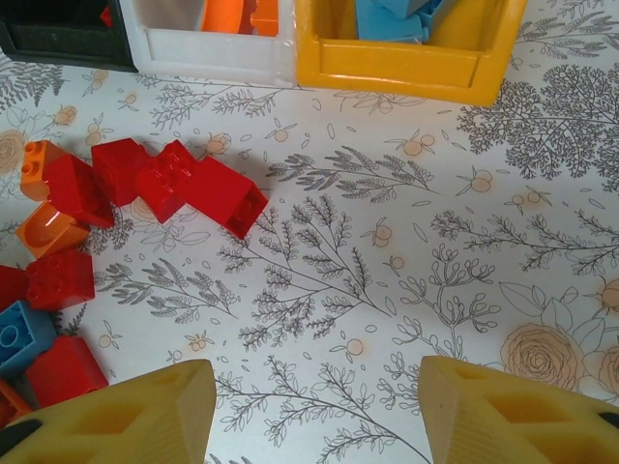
Q1. With this view, which vertical direction should the gripper go to line up with the white bin located at (168, 43)?
A1. up

Q2. What lateral direction should the gripper take to retreat from the red lego located at (65, 372)?
A2. right

Q3. vertically in the picture, does the white bin located at (168, 43) go down or up to reach the red lego located at (65, 372)?
A3. down

Q4. What 3D move in camera directions (left/right, up/down, forward/back) takes the yellow bin located at (460, 65) to the position of the red lego located at (65, 372)? (in meters) No need to be exact.
A4. 0.23 to the left, 0.18 down and 0.01 forward

Q5. Horizontally in the photo, is the path from the red lego located at (65, 372) to the white bin located at (168, 43) to the right or to the left?
A5. right

